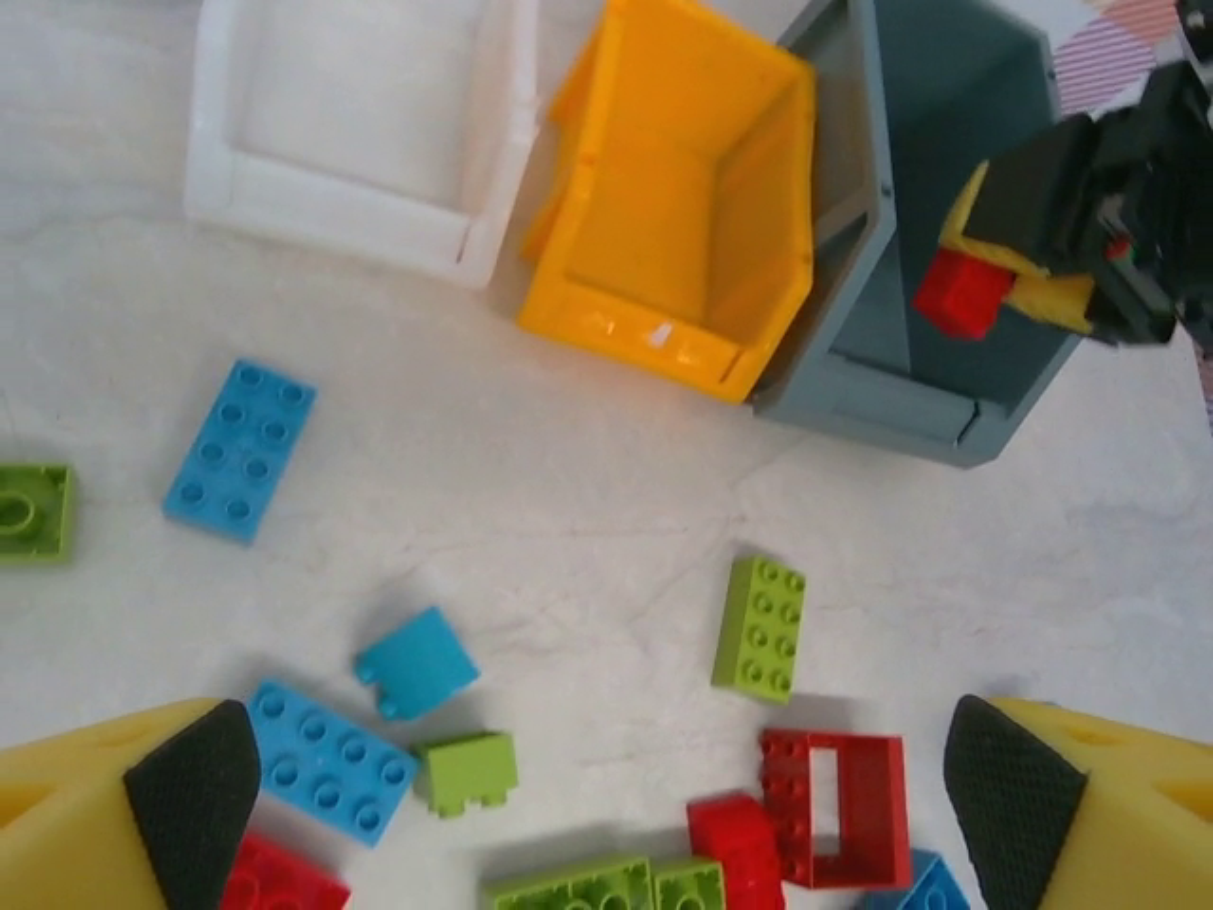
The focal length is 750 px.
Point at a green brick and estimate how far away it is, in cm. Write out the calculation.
Pixel: (759, 628)
Endpoints: (749, 696), (772, 559)
Size in pixels = √((772 − 749)² + (696 − 559)²) = 139 px
Real size ≈ 6.5 cm
Depth = focal length × real size ÷ size in pixels = 750 × 6.5 ÷ 139 = 35.1 cm
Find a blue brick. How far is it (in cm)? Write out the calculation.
Pixel: (239, 450)
Endpoints: (205, 527), (275, 371)
Size in pixels = √((275 − 205)² + (527 − 371)²) = 171 px
Real size ≈ 6.3 cm
Depth = focal length × real size ÷ size in pixels = 750 × 6.3 ÷ 171 = 27.6 cm
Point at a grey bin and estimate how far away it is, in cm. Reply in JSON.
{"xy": [891, 399], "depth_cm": 37.6}
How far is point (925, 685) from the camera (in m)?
0.408
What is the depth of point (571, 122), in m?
0.365
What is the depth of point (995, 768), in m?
0.082
